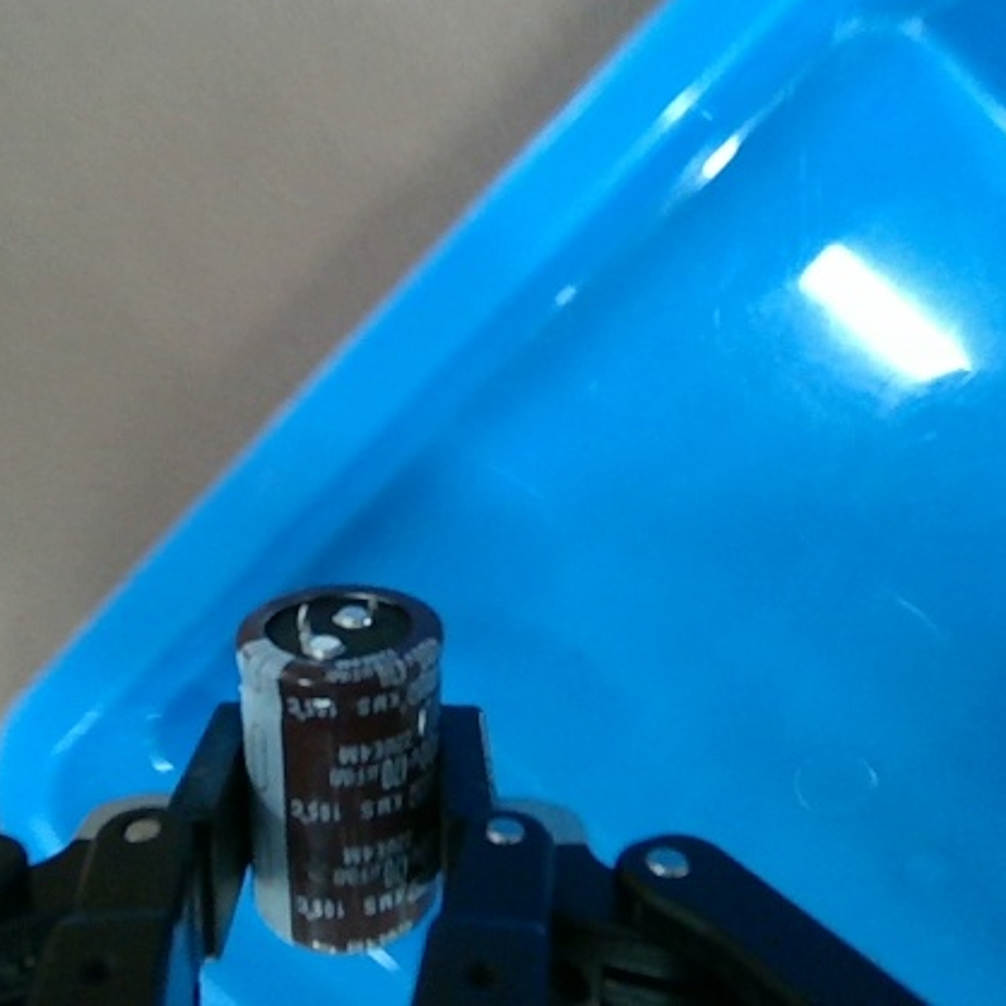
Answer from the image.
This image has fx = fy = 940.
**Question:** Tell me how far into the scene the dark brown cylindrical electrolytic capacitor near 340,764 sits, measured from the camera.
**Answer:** The dark brown cylindrical electrolytic capacitor near 340,764 sits about 13 cm away.

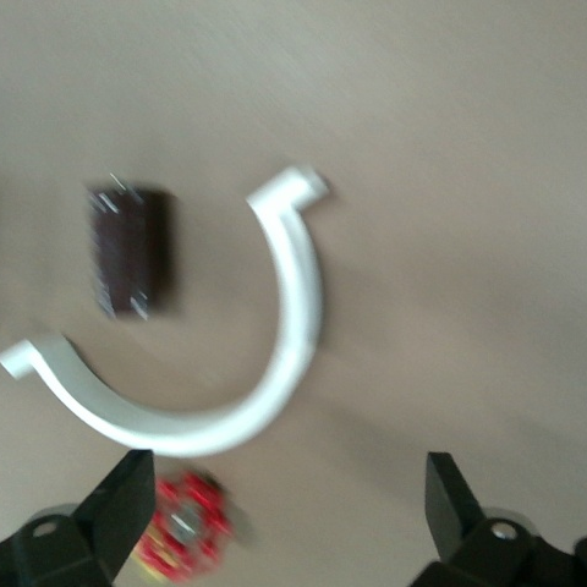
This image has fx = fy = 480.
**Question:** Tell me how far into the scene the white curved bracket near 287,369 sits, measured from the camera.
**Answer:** The white curved bracket near 287,369 sits about 21 cm away.

